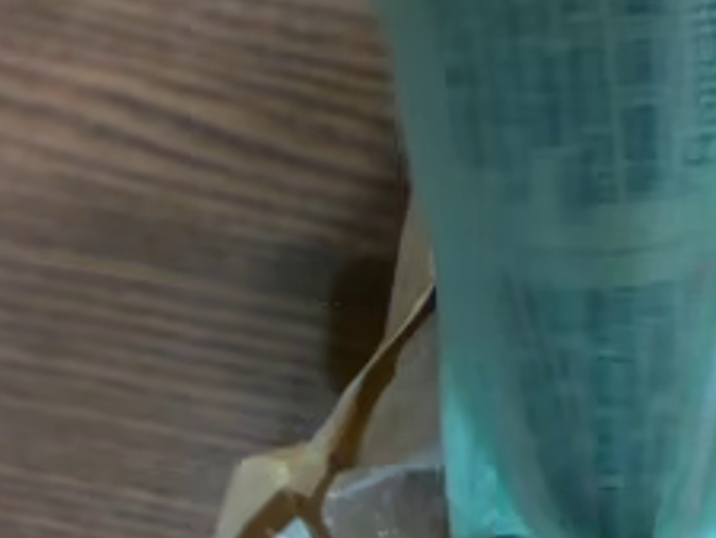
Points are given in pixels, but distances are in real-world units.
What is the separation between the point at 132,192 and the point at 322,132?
0.103 ft

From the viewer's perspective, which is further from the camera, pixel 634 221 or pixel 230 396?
pixel 230 396

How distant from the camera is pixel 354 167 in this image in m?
0.156

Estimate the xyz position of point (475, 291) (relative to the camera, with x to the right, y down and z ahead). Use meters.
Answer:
(0.010, 0.002, 0.091)

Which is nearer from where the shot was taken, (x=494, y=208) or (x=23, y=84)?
(x=494, y=208)

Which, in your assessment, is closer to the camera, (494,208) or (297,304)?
(494,208)

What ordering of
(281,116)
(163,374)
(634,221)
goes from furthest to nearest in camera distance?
(163,374) → (281,116) → (634,221)

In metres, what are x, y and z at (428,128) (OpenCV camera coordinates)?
(0.006, -0.013, 0.094)

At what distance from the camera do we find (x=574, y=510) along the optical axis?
8.5 cm

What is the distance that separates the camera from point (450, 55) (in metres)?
0.092

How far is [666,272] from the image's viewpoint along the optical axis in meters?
0.085

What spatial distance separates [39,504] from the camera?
0.633 feet

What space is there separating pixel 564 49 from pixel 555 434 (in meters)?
0.033

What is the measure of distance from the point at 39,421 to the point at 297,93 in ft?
0.240

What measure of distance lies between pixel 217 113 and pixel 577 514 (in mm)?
93

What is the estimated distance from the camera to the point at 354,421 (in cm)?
14.1

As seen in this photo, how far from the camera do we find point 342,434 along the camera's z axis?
142 mm

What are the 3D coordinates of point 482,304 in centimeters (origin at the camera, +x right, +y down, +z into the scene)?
(1.1, 0.3, 9.0)

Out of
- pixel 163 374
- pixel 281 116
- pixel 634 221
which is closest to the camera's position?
pixel 634 221

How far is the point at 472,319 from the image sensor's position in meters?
0.091

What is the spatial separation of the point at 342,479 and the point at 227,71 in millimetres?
60

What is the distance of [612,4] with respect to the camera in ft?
0.280

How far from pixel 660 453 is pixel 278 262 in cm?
9.0
